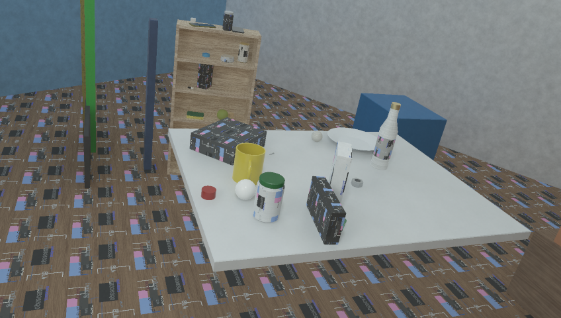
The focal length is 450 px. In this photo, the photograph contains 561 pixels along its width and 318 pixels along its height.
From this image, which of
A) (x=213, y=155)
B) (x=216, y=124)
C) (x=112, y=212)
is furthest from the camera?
(x=112, y=212)

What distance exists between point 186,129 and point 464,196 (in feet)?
3.17

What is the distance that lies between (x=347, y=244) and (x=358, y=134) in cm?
76.5

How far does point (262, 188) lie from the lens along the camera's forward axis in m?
1.10

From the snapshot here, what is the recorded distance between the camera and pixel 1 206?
2.52 m

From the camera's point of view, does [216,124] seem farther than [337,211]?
Yes

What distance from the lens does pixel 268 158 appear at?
148.5cm

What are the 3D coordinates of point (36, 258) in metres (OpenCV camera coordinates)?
(-1.189, 0.484, 2.193)

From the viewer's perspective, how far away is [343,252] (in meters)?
1.09

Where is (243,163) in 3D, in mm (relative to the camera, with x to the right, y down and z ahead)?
(-103, 14, 1269)

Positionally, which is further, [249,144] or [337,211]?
[249,144]

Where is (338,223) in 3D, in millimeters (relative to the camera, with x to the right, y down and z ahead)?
(138, 153, 1073)

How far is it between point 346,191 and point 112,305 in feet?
4.17

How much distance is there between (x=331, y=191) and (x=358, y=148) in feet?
1.89

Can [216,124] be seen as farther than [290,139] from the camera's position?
No

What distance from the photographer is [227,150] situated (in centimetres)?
138.6

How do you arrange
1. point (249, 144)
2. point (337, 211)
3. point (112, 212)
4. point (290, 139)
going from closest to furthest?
point (337, 211)
point (249, 144)
point (290, 139)
point (112, 212)

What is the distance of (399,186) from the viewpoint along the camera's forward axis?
1.46 metres

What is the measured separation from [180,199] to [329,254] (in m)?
1.96

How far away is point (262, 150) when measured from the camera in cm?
131.8

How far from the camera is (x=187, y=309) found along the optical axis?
2.06 m

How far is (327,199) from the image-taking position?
110.9 centimetres

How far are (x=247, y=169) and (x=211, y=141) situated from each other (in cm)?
19.8
